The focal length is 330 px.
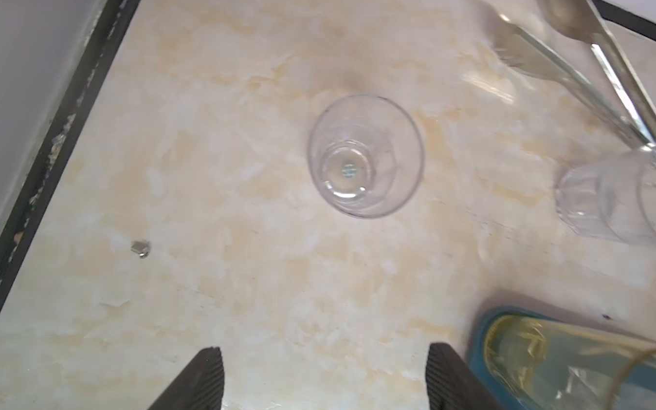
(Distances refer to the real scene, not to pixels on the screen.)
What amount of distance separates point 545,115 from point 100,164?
43.2 centimetres

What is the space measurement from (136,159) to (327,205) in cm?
17.8

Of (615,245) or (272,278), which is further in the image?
(615,245)

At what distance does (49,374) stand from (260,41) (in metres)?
0.326

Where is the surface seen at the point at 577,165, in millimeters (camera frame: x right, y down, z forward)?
(253, -39, 336)

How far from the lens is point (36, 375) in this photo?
0.903ft

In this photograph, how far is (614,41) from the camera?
0.315 meters

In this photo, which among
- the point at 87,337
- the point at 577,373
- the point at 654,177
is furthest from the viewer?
the point at 87,337

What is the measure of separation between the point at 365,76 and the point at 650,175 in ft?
0.780

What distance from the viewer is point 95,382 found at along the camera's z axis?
0.280 m

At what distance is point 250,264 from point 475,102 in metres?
0.265

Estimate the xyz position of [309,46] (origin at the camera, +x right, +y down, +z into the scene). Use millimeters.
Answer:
(-18, -146, 311)

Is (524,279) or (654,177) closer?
(654,177)

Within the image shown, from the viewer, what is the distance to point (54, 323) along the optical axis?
27.8 centimetres

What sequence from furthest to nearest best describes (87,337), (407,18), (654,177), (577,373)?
(407,18)
(87,337)
(654,177)
(577,373)

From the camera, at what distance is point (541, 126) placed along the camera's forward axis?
33.4 centimetres

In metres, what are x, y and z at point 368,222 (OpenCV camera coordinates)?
(0.038, 0.015, 0.311)

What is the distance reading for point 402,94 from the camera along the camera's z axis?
319mm

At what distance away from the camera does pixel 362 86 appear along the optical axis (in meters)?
0.315

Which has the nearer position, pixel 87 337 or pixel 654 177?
pixel 654 177

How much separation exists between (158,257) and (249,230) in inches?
3.22

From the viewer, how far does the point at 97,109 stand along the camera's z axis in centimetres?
28.7

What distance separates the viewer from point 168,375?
0.939 ft
